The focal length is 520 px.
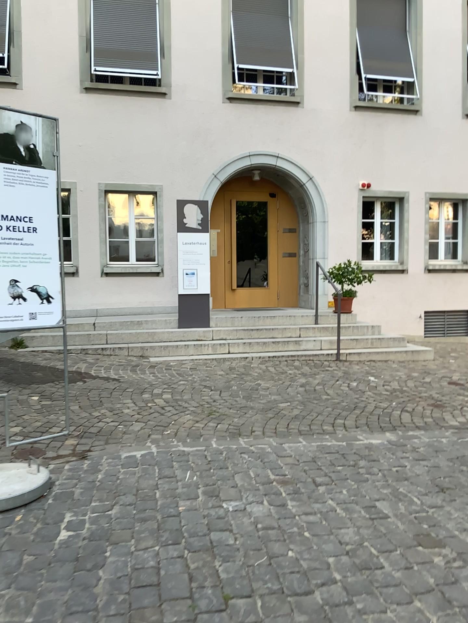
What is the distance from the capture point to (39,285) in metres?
3.19

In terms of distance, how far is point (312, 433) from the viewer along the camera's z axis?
4441mm

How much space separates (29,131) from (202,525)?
8.09ft

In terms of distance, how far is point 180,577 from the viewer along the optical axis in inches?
85.3

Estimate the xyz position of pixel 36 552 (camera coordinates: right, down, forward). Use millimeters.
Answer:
(-889, 1123, 2348)

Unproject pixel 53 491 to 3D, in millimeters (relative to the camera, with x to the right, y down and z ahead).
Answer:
(-1052, 1099, 3045)

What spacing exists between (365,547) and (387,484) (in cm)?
90

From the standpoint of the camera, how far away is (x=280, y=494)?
309 centimetres

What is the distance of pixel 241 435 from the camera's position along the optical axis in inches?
169

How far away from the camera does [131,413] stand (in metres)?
4.75

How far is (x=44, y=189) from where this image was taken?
3189 mm

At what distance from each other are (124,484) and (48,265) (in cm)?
142

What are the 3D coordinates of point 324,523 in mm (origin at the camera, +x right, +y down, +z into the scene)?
(474, 1138, 2697)

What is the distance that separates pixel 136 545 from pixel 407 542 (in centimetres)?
130

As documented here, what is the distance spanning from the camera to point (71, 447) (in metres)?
3.82

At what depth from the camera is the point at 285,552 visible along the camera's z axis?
2.38 metres
